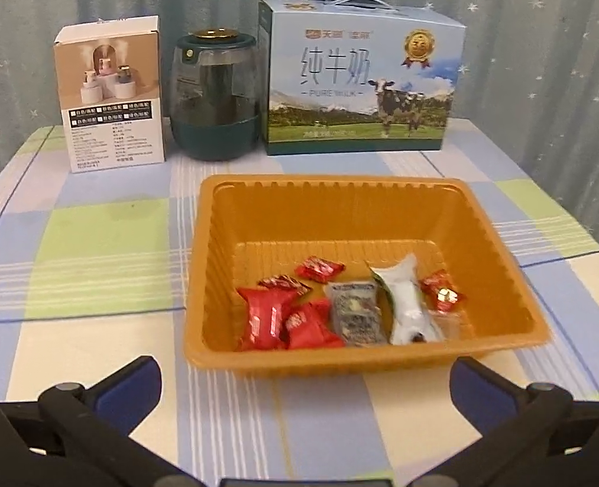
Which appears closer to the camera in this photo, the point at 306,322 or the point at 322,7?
the point at 306,322

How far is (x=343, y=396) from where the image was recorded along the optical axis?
0.325 metres

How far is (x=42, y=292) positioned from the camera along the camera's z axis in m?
0.376

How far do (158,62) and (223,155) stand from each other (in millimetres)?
153

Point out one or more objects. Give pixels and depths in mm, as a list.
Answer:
- orange tray (508, 264): 357 mm
- checked tablecloth (112, 264): 416 mm

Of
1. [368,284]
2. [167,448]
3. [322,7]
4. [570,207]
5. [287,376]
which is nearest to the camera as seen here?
[167,448]

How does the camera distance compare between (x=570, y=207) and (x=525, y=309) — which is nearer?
(x=525, y=309)

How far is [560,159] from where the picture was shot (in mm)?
1065

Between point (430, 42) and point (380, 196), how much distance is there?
0.272 m

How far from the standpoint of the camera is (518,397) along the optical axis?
91 millimetres

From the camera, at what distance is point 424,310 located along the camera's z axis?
1.164ft

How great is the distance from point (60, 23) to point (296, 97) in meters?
0.440

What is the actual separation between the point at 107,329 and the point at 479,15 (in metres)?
0.806

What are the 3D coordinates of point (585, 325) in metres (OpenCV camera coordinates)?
(0.301, 0.085, 0.389)

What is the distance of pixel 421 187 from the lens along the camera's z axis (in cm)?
43.9

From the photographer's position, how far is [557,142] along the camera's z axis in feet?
3.369

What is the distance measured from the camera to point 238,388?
1.063 feet

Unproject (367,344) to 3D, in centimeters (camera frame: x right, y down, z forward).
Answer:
(5.3, 7.9, 33.8)
